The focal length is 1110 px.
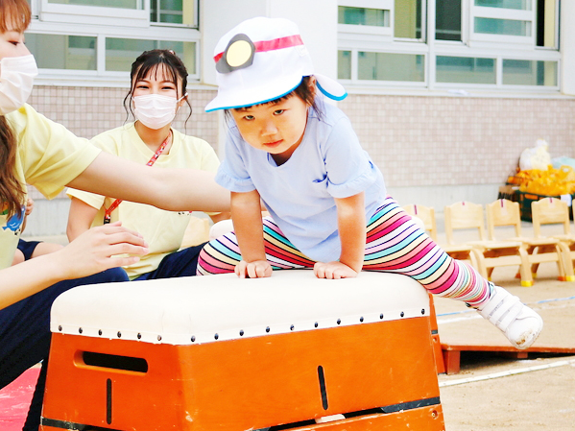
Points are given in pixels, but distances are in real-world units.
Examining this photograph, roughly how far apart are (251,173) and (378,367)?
0.83 m

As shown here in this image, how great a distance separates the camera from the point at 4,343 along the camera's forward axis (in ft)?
10.4

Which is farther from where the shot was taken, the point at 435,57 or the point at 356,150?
the point at 435,57

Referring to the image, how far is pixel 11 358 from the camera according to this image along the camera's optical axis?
126 inches

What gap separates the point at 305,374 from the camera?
2.86 meters

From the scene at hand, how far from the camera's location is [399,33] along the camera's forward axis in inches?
546

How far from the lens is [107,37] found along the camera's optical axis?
37.2ft

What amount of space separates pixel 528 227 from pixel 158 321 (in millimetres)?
11297

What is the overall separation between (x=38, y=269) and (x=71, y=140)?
647 mm

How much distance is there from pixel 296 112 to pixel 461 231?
1021 cm

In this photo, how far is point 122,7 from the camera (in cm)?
1150

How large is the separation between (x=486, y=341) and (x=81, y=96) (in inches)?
226

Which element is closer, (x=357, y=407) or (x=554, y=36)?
(x=357, y=407)

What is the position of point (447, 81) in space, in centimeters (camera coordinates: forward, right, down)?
(1427, 208, -175)

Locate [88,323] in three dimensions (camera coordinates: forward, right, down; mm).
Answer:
(2875, -508, 274)

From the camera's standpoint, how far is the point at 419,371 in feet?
10.2

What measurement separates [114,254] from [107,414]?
1.31 ft

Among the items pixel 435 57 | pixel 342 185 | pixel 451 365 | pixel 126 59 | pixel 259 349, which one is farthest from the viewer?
pixel 435 57

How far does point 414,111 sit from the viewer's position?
1368 centimetres

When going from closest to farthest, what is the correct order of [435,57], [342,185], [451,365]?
[342,185] → [451,365] → [435,57]

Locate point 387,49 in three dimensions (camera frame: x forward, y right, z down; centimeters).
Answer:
(1358, 123, -205)

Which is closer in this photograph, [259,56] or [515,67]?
[259,56]

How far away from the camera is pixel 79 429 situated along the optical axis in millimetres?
2904
